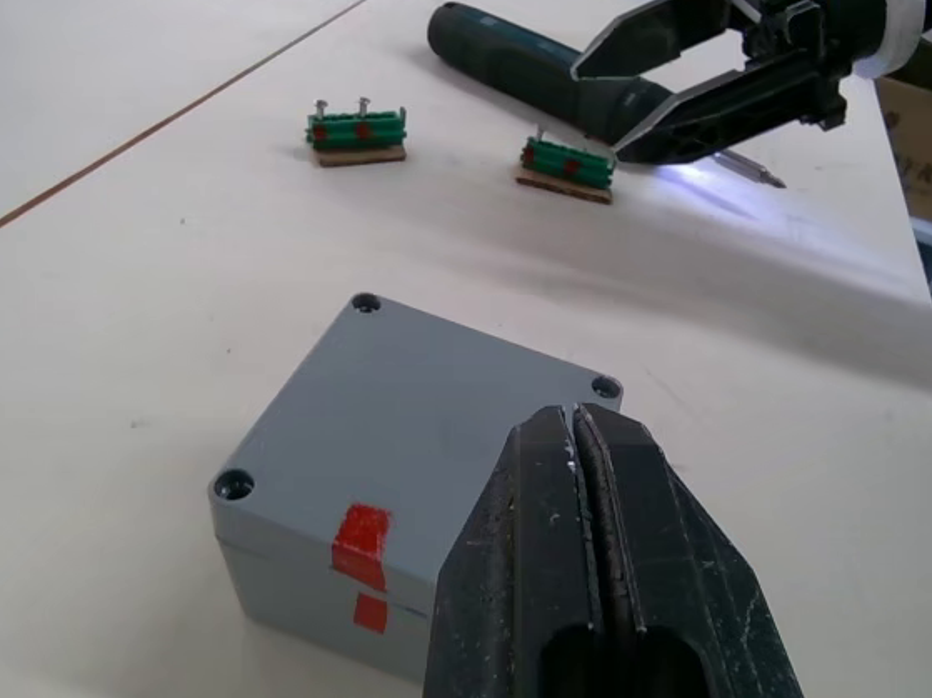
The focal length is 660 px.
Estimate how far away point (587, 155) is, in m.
0.34
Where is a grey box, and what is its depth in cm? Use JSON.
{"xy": [342, 503], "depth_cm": 13.2}
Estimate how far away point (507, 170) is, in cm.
33.8
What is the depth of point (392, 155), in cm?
32.0
